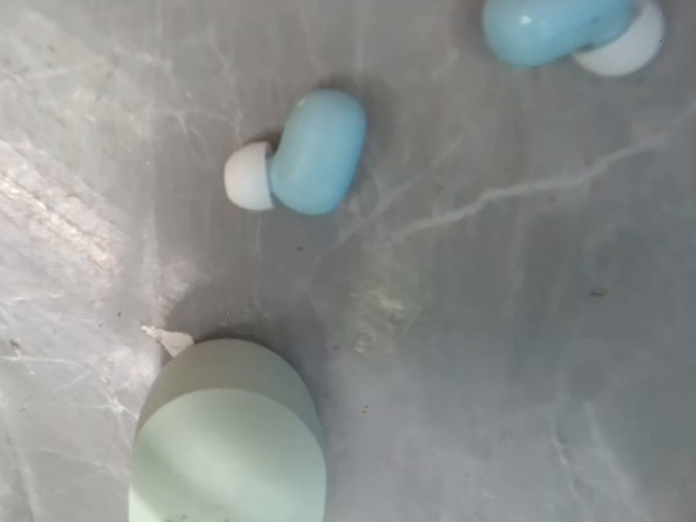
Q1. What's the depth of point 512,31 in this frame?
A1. 4.1 inches

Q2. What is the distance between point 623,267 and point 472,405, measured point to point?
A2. 1.6 inches

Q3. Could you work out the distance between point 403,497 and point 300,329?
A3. 2.0 inches

